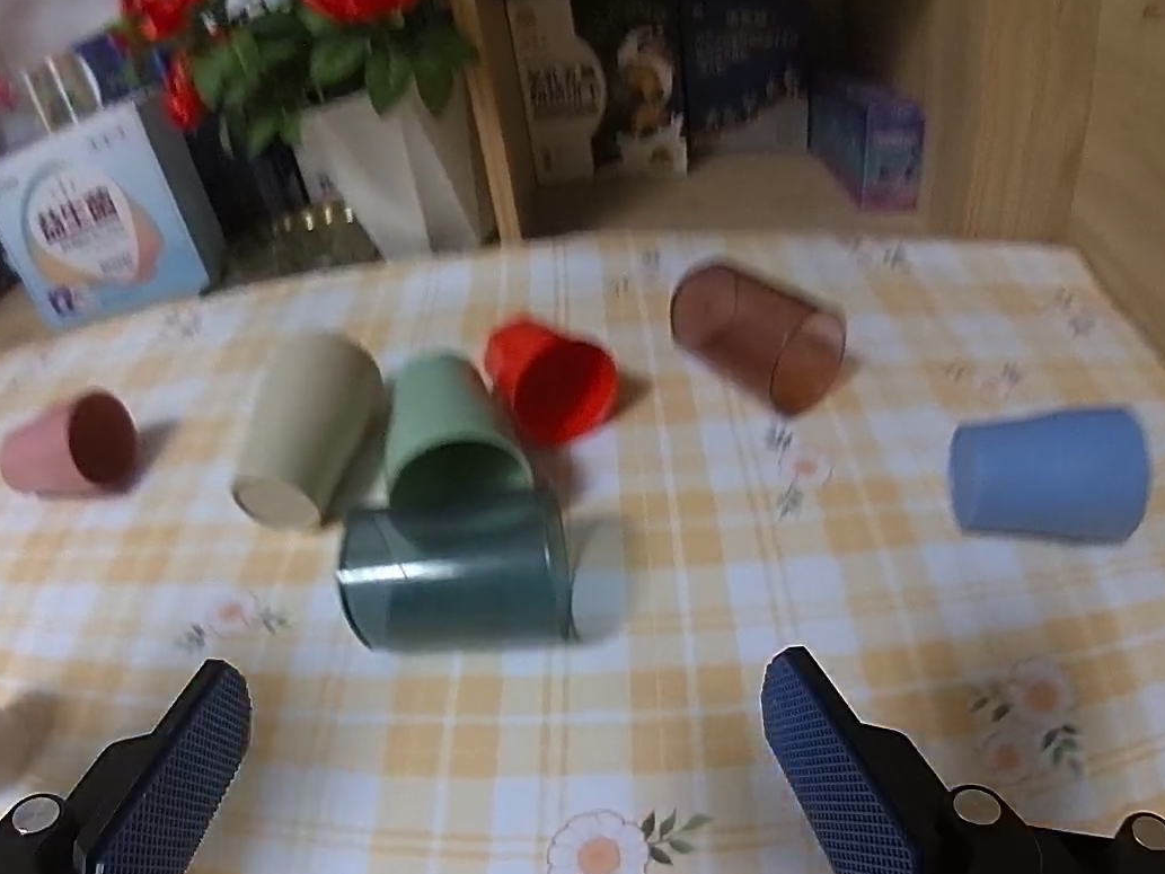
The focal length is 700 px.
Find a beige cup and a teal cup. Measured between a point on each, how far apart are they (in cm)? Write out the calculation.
Beige cup: pixel (319, 400), depth ≈ 37.8 cm
Teal cup: pixel (451, 446), depth ≈ 33.8 cm
Gap in the image plane ≈ 8.2 cm
Depth gap = 37.8 − 33.8 = 4.0 cm
Total distance = √(gap in the image plane² + depth gap²) = √(8.2² + 4.0²) = 9.1 cm
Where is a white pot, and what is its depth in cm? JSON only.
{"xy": [407, 176], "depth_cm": 54.4}
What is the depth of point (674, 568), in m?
0.327
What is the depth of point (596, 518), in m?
0.357
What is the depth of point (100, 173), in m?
0.610
